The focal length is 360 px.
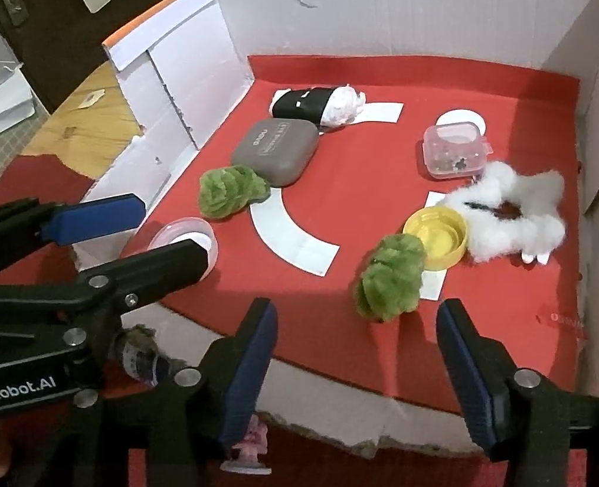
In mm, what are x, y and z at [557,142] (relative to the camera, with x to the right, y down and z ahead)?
(155, -60, 173)

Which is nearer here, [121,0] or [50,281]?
[50,281]

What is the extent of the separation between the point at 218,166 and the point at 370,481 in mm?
214

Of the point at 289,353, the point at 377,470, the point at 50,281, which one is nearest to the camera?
the point at 377,470

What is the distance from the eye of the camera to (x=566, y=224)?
0.482ft

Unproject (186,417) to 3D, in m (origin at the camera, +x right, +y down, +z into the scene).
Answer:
(-0.024, 0.036, 0.067)

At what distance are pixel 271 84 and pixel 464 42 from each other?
0.162 metres

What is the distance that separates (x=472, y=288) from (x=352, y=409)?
0.074 meters

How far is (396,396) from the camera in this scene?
0.440 ft

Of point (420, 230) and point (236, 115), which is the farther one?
point (236, 115)

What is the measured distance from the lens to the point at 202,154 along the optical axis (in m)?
0.263

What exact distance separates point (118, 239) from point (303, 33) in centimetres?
19.8

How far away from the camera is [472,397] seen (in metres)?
0.075

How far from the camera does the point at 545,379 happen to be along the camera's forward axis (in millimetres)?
66

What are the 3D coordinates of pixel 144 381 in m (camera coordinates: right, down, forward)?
(-0.077, 0.067, 0.158)

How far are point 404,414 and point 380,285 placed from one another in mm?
54

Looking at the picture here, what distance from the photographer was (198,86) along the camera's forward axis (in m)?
0.253

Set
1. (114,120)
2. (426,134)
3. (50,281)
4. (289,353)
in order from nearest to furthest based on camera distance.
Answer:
(289,353)
(426,134)
(50,281)
(114,120)

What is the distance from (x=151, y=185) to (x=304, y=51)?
152mm

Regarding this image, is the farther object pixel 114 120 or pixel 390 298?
pixel 114 120

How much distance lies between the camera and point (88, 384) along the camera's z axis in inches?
3.39

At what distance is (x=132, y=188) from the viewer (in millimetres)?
227

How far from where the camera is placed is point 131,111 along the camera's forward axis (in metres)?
0.213
